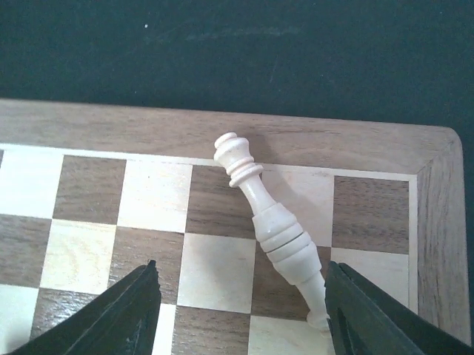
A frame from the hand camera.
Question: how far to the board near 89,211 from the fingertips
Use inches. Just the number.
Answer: 3.0

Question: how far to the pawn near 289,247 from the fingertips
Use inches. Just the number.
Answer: 0.9

